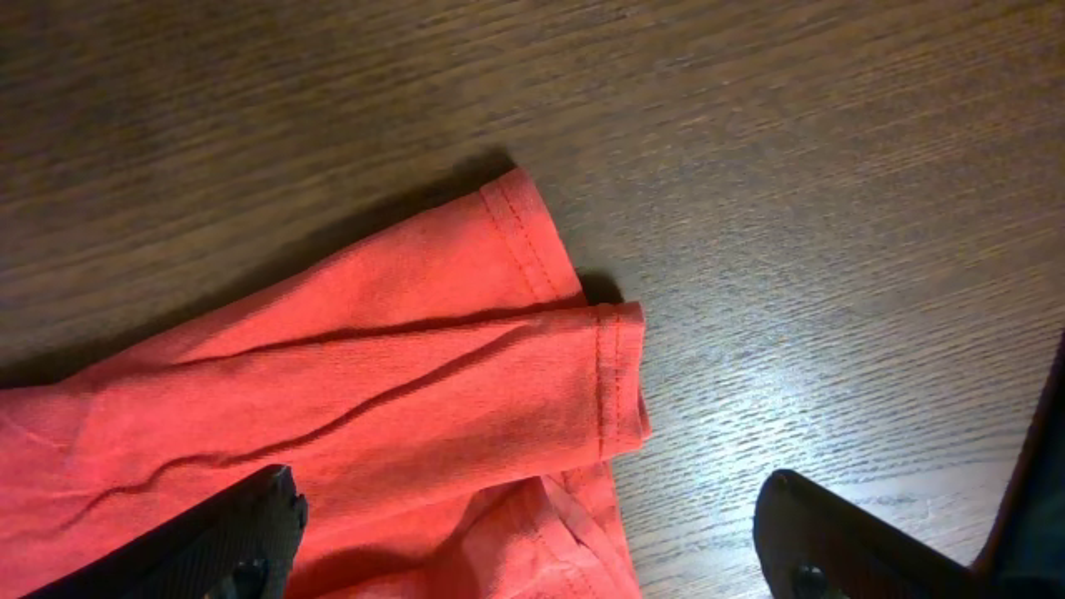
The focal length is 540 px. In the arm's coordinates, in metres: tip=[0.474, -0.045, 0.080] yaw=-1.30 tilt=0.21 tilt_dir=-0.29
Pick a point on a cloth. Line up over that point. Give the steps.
Cloth: pixel (420, 373)
Going straight down, the gripper lands at: (500, 349)
Offset right in the image ≈ -0.025 m
Offset up in the image ≈ -0.009 m
Image right, in the arm's axes = (cos(yaw), sin(yaw)) = (cos(-1.30), sin(-1.30)) = (0.267, -0.964)
Image up, in the arm's axes = (-sin(yaw), cos(yaw)) = (0.964, 0.267)
Move = offset right × image right + offset up × image up = -0.025 × (0.267, -0.964) + (-0.009) × (0.964, 0.267) = (-0.015, 0.022) m
Target = tip + move = (0.474, -0.045) + (-0.015, 0.022) = (0.459, -0.023) m
Distance to move = √((-0.015)² + 0.022²) = 0.027 m
Lined up before moving (within 0.02 m)? 0.027 ≥ 0.02, so no
